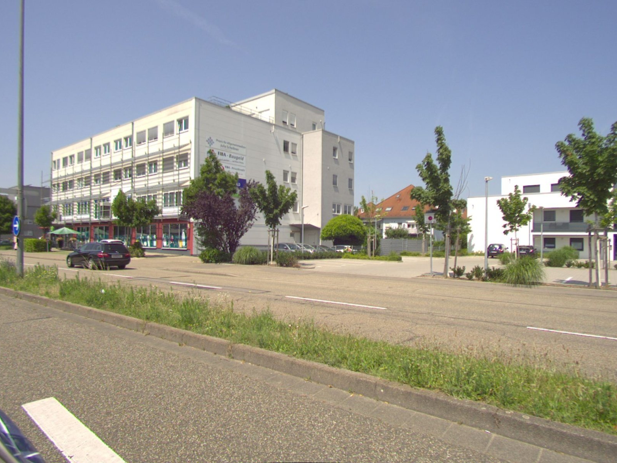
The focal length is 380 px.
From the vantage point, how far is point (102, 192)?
46.8 metres

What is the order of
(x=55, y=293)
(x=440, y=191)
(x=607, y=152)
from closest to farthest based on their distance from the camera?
(x=55, y=293) < (x=607, y=152) < (x=440, y=191)

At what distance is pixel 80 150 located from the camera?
51350mm

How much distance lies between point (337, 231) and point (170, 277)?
2017cm

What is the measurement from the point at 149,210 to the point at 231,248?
12686 millimetres

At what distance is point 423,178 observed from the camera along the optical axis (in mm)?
16505

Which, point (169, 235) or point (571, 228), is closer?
point (169, 235)

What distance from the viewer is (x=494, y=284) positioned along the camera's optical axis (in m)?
13.7

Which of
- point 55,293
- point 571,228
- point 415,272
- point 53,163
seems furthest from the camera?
point 53,163

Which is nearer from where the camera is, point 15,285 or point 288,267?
point 15,285

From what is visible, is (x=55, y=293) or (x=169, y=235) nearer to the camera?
(x=55, y=293)

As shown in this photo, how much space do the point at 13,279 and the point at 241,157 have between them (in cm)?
3006

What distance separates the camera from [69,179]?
176 ft

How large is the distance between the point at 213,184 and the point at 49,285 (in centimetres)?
1544

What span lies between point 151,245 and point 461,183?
3302 cm

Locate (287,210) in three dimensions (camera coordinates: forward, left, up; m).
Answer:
(21.78, 1.19, 1.13)

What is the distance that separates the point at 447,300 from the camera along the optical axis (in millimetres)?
10633

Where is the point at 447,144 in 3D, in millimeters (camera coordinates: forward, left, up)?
(15014, -5419, 3303)

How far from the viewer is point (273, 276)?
56.9 feet

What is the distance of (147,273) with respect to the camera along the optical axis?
19.1m

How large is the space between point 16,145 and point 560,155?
17810 millimetres

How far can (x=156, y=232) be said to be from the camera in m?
38.8

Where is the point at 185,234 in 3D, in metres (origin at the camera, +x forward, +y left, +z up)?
(35.95, 11.52, -0.25)
